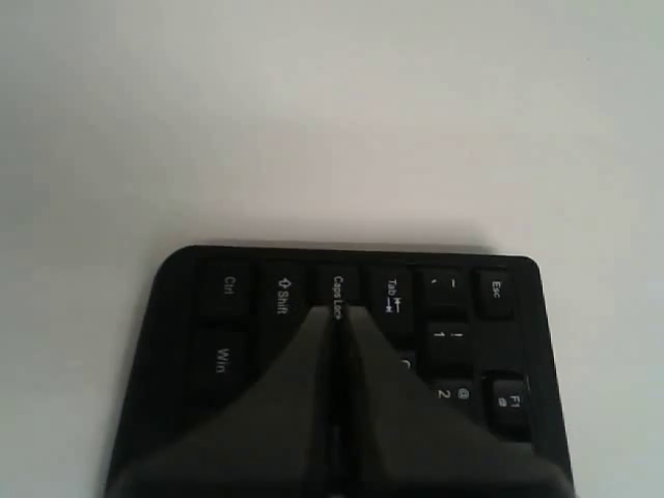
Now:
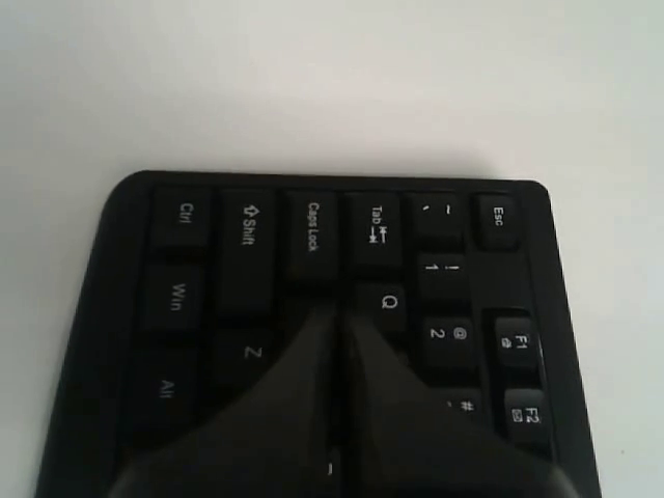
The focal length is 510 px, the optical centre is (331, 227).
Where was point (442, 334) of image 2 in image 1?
[448, 394]
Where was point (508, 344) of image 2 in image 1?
[504, 404]
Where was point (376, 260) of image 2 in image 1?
[391, 328]
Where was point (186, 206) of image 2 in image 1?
[229, 279]
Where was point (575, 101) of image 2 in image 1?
[561, 178]
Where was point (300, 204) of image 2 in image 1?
[327, 277]
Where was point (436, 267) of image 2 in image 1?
[443, 334]
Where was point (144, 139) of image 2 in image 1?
[188, 213]
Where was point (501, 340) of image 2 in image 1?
[498, 400]
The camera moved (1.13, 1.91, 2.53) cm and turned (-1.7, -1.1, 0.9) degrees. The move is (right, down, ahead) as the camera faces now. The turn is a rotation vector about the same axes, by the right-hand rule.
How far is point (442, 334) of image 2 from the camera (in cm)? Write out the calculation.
Match in image 1: (448, 394)
Lens distortion: small
With the camera's turn undone = (448, 394) rotated by (1.7, 1.1, -0.9) degrees = (460, 376)
Parallax in y = 376 - 334 = 42 px
Pixels from centre = 376 - 227 = 149 px
Depth = (focal length * move down - pixels from centre * move ahead) / parallax = (510 * 1.91 - 149 * 2.53) / 42 = (974.1 - 376.97) / 42 = 597.13 / 42 = 14.2 cm
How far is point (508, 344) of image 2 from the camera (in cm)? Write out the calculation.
Match in image 1: (504, 404)
Lens distortion: small
With the camera's turn undone = (504, 404) rotated by (1.7, 1.1, -0.9) degrees = (516, 386)
Parallax in y = 386 - 344 = 42 px
Pixels from centre = 386 - 227 = 159 px
Depth = (focal length * move down - pixels from centre * move ahead) / parallax = (510 * 1.91 - 159 * 2.53) / 42 = (974.1 - 402.27) / 42 = 571.83 / 42 = 13.6 cm
